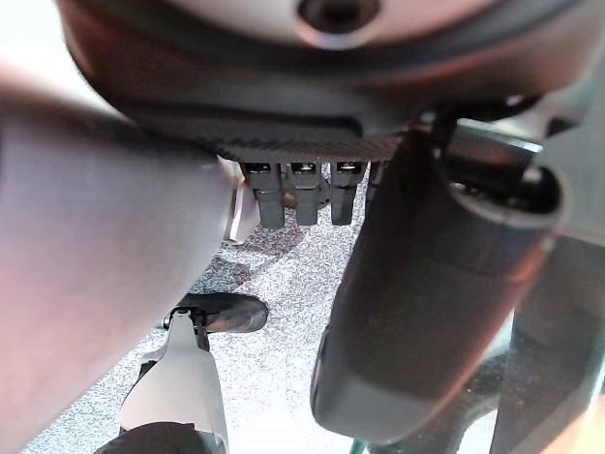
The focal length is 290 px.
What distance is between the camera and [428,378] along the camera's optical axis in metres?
0.064

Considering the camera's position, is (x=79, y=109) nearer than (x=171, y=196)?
Yes

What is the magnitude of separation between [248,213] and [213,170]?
2.46 inches

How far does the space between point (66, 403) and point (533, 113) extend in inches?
4.51

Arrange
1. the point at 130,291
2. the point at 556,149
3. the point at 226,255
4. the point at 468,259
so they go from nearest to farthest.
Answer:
1. the point at 468,259
2. the point at 130,291
3. the point at 556,149
4. the point at 226,255

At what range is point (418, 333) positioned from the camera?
0.060 m

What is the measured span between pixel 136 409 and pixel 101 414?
453 millimetres

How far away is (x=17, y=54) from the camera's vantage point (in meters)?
0.083

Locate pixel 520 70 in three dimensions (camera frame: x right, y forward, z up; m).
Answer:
(0.035, 0.047, 0.025)

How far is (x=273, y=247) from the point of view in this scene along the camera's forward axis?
544 mm

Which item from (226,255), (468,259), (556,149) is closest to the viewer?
(468,259)

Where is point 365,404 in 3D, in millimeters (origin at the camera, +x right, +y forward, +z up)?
(16, 73, -45)

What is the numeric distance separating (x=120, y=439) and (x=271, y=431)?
0.482 m

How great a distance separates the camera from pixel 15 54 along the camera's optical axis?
0.280 ft

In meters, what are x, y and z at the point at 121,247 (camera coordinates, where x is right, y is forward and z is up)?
(-0.039, 0.066, -0.004)

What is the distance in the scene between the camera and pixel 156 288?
3.17 inches

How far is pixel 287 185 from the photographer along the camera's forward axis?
0.423ft

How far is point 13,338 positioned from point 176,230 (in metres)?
0.041

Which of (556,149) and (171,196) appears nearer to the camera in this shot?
(171,196)

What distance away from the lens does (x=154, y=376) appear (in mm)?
341

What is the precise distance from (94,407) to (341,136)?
0.803 meters

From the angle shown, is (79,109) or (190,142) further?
(190,142)

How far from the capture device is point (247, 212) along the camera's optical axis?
6.41 inches
